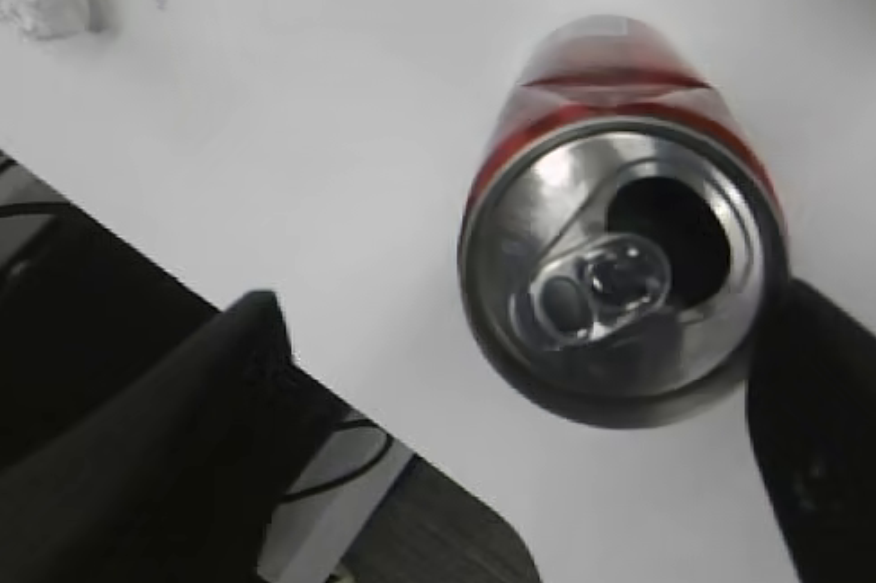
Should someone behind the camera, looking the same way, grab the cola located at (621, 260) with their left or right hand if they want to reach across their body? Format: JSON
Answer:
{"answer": "left"}
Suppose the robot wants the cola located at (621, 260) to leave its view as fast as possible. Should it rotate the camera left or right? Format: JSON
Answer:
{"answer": "left"}
